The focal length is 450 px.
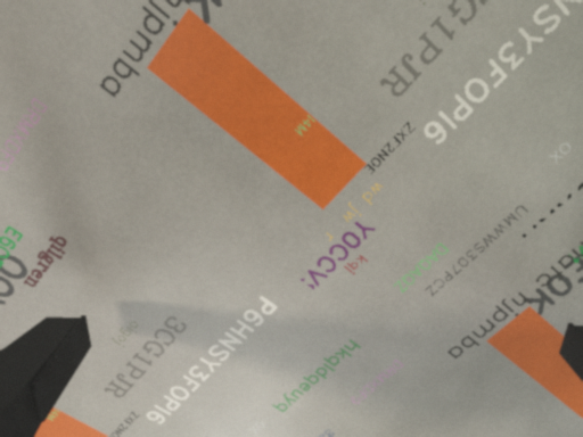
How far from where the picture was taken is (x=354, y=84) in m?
0.079

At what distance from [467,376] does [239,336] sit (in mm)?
54

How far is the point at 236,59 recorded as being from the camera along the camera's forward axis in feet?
0.253

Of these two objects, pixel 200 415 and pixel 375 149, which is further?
pixel 200 415

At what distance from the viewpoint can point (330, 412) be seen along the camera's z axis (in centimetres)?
11.0

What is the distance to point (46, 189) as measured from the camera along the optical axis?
0.280ft

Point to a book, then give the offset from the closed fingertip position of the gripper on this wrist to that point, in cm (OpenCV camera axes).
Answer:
(297, 213), offset (-0.6, -2.4, -0.1)

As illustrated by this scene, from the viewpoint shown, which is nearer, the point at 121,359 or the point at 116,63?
the point at 116,63

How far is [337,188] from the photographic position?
0.285ft

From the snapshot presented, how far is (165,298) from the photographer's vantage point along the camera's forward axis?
96 millimetres

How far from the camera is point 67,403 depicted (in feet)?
0.349

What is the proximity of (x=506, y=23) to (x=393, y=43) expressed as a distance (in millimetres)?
19

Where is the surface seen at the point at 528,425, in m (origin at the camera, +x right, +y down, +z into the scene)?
(0.059, 0.051, 0.113)

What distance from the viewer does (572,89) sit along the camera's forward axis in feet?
0.264

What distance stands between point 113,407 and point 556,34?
0.119m

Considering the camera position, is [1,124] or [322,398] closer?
[1,124]

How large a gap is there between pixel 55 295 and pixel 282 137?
58mm

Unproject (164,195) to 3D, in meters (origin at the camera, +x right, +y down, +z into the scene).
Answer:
(-0.024, -0.004, 0.086)
